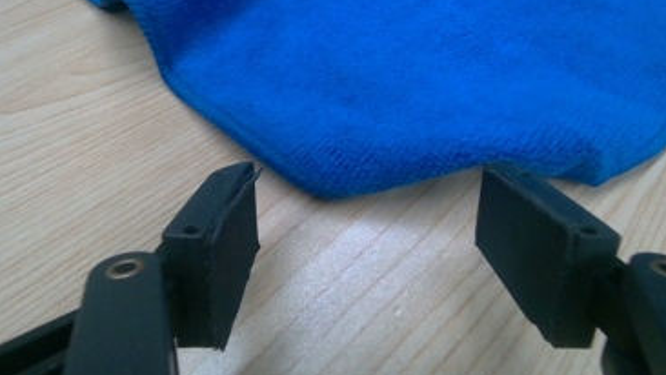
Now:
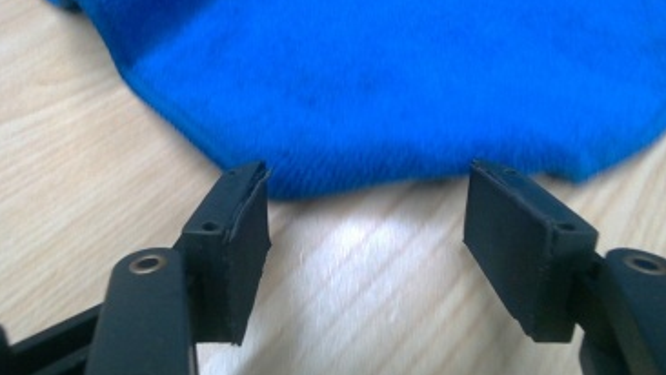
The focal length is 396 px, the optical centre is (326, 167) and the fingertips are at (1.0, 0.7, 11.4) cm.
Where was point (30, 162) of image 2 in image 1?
[60, 145]
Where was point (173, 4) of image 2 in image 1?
[214, 12]
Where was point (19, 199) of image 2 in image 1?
[48, 179]
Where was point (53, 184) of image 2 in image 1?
[82, 167]
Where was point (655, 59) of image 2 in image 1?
[656, 80]
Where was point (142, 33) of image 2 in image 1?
[185, 37]
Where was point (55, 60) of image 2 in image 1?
[89, 53]
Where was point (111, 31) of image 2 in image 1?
[156, 34]
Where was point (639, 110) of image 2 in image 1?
[645, 122]
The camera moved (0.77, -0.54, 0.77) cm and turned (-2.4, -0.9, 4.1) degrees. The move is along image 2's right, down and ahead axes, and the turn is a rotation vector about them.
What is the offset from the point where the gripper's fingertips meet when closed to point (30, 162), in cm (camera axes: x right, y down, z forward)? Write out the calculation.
Same point in image 1: (60, 145)
Lens distortion: small
Corrected for the turn = (60, 145) rotated by (2.4, 0.9, -4.1) degrees = (67, 147)
Parallax in x = 67 - 30 = 37 px
Pixels from centre = 67 - 326 = -259 px
Depth = (focal length * move right - pixels from centre * move ahead) / parallax = (396 * 0.77 - (-259) * 0.77) / 37 = (304.92 - (-199.43)) / 37 = 504.35 / 37 = 13.6 cm
Right of the camera = (x - centre x) * depth / focal length = (30 - 326) * 13.6 / 396 = -10.2 cm
Down from the camera = (y - centre y) * depth / focal length = (162 - 167) * 13.6 / 396 = -0.2 cm
From the fingertips = (right, down, depth) - fingertips = (-10.2, -0.2, 13.6) - (1.0, 0.7, 11.4) = (-11.2, -0.9, 2.2) cm
Is that point where the fingertips would close? no
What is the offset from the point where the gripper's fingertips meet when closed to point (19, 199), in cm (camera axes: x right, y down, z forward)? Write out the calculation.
Same point in image 1: (48, 179)
Lens distortion: small
Corrected for the turn = (48, 179) rotated by (2.4, 0.9, -4.1) degrees = (59, 182)
Parallax in x = 59 - 19 = 40 px
Pixels from centre = 59 - 326 = -267 px
Depth = (focal length * move right - pixels from centre * move ahead) / parallax = (396 * 0.77 - (-267) * 0.77) / 40 = (304.92 - (-205.59)) / 40 = 510.51 / 40 = 12.8 cm
Right of the camera = (x - centre x) * depth / focal length = (19 - 326) * 12.8 / 396 = -9.9 cm
Down from the camera = (y - centre y) * depth / focal length = (199 - 167) * 12.8 / 396 = 1.0 cm
From the fingertips = (right, down, depth) - fingertips = (-9.9, 1.0, 12.8) - (1.0, 0.7, 11.4) = (-10.9, 0.3, 1.4) cm
Is that point where the fingertips would close? no
